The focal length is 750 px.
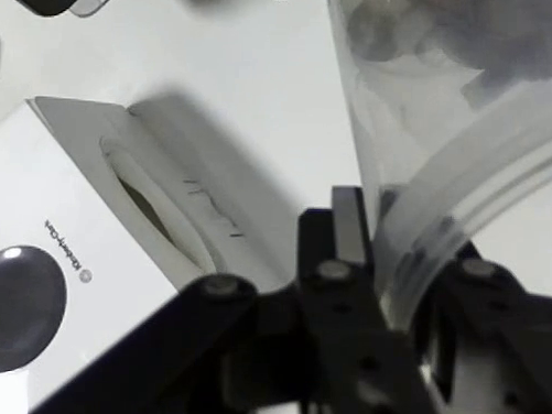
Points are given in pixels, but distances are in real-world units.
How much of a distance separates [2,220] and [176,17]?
239mm

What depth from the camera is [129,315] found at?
1.447 feet

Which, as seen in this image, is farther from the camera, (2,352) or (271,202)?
(271,202)

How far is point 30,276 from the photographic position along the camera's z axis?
1.508 feet

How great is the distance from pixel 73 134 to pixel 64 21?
0.19 meters

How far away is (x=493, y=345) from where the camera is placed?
0.367 feet

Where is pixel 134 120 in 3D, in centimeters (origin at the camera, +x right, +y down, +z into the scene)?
(-11.5, -7.0, 60.1)

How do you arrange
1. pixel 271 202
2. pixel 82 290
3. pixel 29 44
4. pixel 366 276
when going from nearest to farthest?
1. pixel 366 276
2. pixel 82 290
3. pixel 271 202
4. pixel 29 44

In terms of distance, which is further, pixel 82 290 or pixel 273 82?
pixel 273 82

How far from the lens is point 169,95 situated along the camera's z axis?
0.61 m

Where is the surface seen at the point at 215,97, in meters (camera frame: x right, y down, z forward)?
(-0.049, -0.088, 0.595)

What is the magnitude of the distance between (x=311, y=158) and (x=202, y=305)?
0.45m

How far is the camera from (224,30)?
60.2cm

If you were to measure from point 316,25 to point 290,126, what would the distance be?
8.2 cm

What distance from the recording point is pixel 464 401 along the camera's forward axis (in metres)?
0.13

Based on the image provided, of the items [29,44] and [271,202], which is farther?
[29,44]

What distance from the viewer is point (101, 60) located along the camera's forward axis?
2.064 feet

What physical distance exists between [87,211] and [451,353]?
359 millimetres

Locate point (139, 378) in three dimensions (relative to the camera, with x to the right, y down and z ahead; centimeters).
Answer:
(-1.9, 2.3, 10.3)

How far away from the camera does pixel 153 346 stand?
0.11 metres

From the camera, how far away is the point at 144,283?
442mm

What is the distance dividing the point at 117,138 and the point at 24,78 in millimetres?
157

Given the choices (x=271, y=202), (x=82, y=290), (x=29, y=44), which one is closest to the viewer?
(x=82, y=290)
